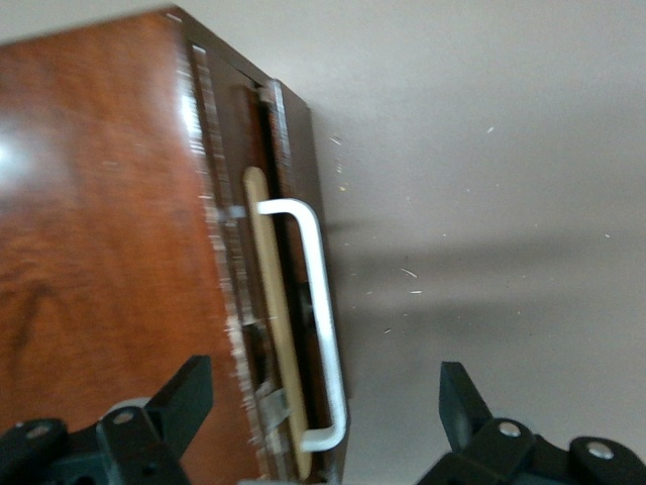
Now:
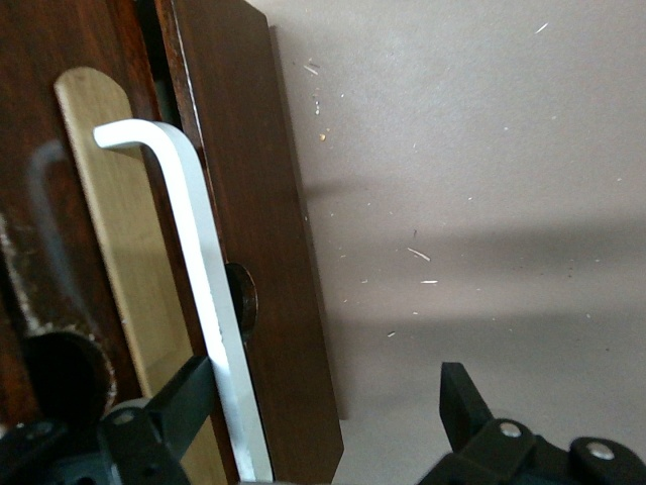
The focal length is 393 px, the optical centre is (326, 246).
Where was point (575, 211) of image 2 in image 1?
[511, 244]
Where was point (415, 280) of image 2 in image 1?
[406, 291]
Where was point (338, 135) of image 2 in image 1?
[354, 188]
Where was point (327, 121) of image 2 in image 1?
[346, 178]
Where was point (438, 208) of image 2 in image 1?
[423, 241]
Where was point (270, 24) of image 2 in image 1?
[307, 108]
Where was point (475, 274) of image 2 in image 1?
[447, 286]
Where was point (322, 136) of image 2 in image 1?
[342, 188]
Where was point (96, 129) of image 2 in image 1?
[259, 206]
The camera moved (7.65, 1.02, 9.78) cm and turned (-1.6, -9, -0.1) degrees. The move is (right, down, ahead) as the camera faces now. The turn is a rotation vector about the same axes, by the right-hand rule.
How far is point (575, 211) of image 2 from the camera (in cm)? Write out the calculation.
Same point in image 1: (511, 244)
Lens distortion: small
Corrected for the turn = (511, 244) rotated by (1.6, 9, 0.1) degrees = (593, 233)
Shift in y = 233 − 211 = 22 px
Pixels from centre = 233 − 246 = -13 px
Depth = (focal length × move down − pixels from centre × move ahead) / shift = (393 × 1.02 − (-13) × 9.78) / 22 = (400.86 − (-127.14)) / 22 = 528 / 22 = 24.0 cm
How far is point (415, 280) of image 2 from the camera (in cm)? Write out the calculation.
Same point in image 1: (406, 291)
Lens distortion: small
Corrected for the turn = (406, 291) rotated by (1.6, 9, 0.1) degrees = (473, 282)
Shift in x = 473 − 415 = 58 px
Pixels from centre = 473 − 326 = 147 px
Depth = (focal length × move right − pixels from centre × move ahead) / shift = (393 × 7.65 − 147 × 9.78) / 58 = (3006.45 − 1437.66) / 58 = 1568.79 / 58 = 27.0 cm
